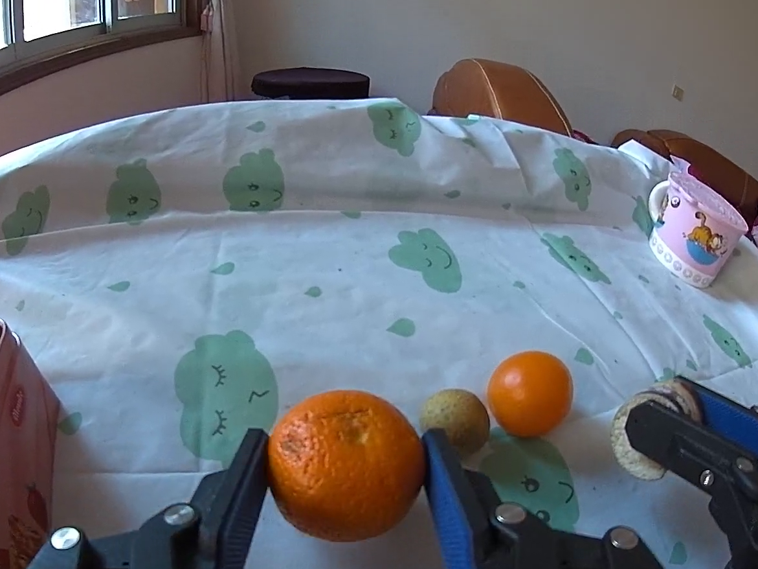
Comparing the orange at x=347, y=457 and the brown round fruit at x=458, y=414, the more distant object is the brown round fruit.
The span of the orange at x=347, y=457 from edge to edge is 4.4 cm.
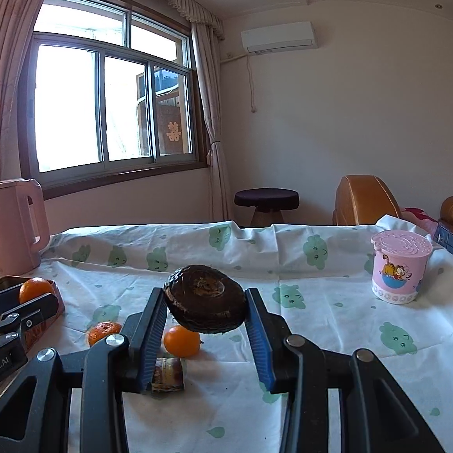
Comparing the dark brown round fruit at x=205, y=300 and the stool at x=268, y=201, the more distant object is the stool.
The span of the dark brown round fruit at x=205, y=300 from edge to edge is 3.6 cm.
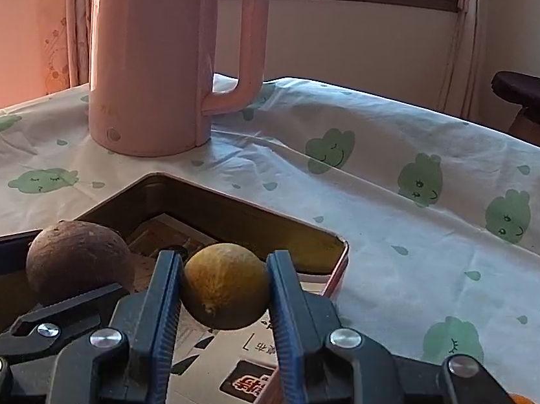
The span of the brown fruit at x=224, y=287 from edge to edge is 2.5 cm.
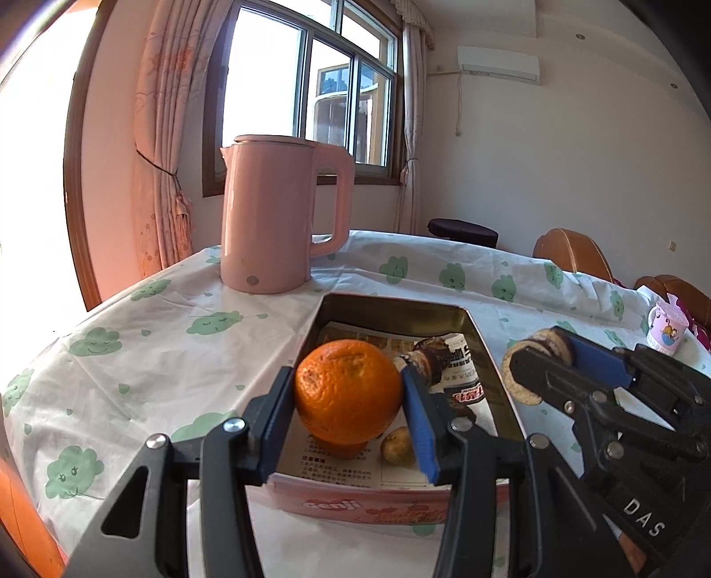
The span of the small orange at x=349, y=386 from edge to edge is 4.5 cm.
